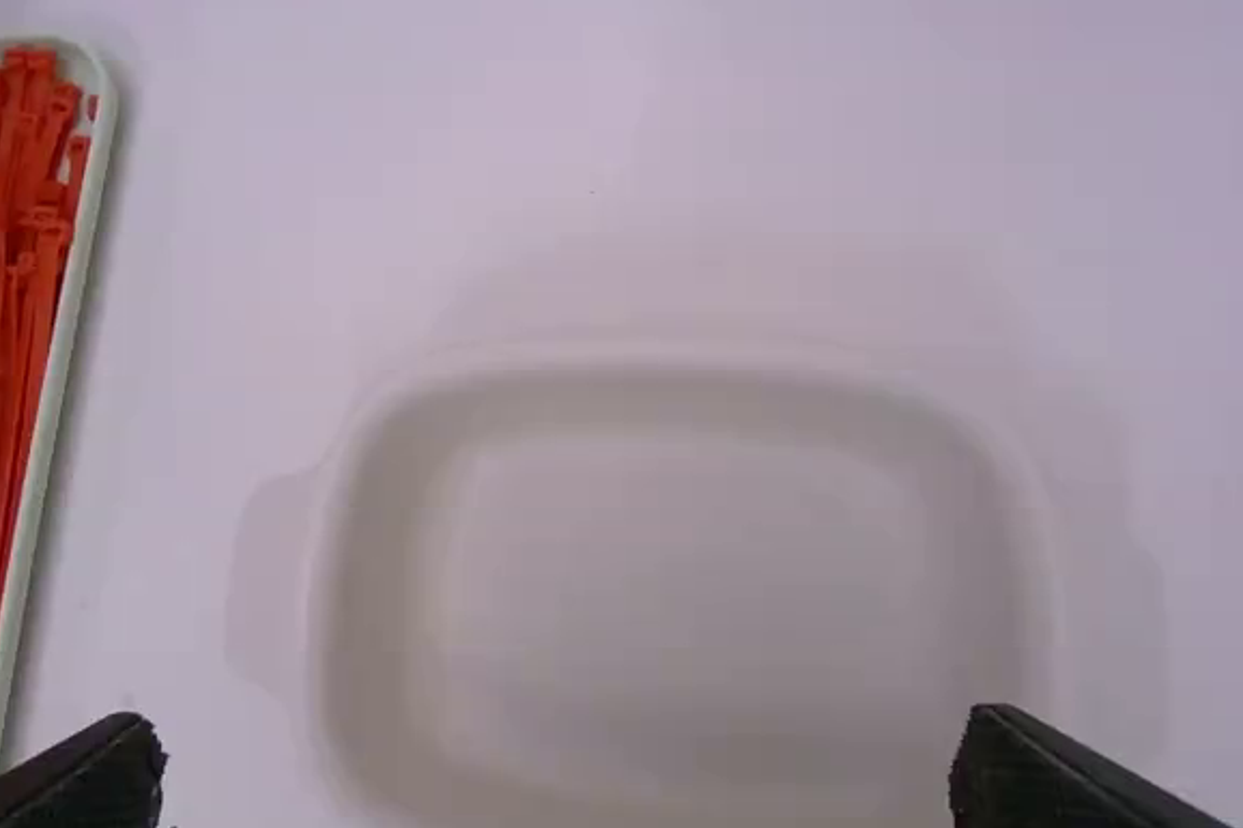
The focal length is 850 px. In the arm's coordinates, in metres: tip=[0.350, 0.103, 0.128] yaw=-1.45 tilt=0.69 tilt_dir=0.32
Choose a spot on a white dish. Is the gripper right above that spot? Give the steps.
White dish: at (672, 611)
Where the gripper would land: (657, 684)
Gap right in the picture ≈ 0.005 m
Gap up in the picture ≈ 0.022 m
Picture right, in the arm's axes = (cos(yaw), sin(yaw)) = (cos(-1.45), sin(-1.45)) = (0.121, -0.993)
Picture up, in the arm's axes = (-sin(yaw), cos(yaw)) = (0.993, 0.121)
Move = gap right · picture right + gap up · picture up = 0.005 · (0.121, -0.993) + 0.022 · (0.993, 0.121) = (0.022, -0.002) m
Goal = tip + move = (0.350, 0.103) + (0.022, -0.002) = (0.372, 0.101) m
Distance to move = √(0.022² + (-0.002)²) = 0.022 m
Lined up (within 0.02 m)? 0.022 ≥ 0.02, so no
